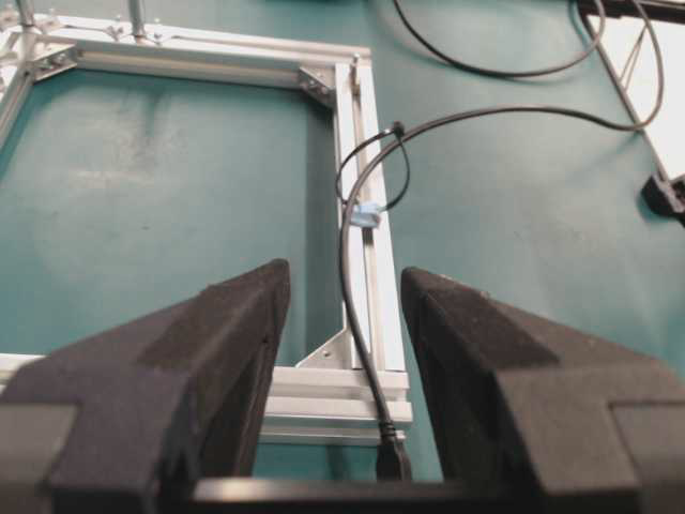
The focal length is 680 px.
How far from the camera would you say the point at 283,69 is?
1.870 ft

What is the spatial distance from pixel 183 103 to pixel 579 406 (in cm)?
51.9

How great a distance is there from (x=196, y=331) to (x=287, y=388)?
0.265 metres

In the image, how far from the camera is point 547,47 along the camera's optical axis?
0.691m

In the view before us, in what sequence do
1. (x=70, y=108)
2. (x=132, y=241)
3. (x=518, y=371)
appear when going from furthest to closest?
(x=70, y=108)
(x=132, y=241)
(x=518, y=371)

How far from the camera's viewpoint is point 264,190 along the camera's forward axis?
0.496 metres

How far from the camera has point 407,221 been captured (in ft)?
1.616

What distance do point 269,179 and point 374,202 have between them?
0.093m

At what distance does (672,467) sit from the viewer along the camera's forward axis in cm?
6.4

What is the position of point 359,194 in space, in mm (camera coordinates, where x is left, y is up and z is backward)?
(-19, 40, -462)

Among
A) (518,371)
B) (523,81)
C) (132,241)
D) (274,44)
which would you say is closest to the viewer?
(518,371)

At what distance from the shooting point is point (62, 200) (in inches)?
18.20

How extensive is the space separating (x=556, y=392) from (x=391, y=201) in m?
0.432

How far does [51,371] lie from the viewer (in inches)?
3.11

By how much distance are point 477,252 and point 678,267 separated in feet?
0.495

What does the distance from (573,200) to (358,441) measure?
28.0cm

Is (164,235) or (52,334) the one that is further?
(164,235)

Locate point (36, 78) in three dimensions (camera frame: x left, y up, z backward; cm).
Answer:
(23.2, 13.8, -53.6)

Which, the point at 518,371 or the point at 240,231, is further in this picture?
the point at 240,231

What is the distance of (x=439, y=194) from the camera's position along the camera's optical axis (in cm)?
51.7

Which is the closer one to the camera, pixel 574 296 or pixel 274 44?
pixel 574 296

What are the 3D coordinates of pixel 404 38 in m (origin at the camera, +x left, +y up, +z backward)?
(-0.072, 0.210, -0.667)

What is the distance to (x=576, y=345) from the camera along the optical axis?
8.8 cm
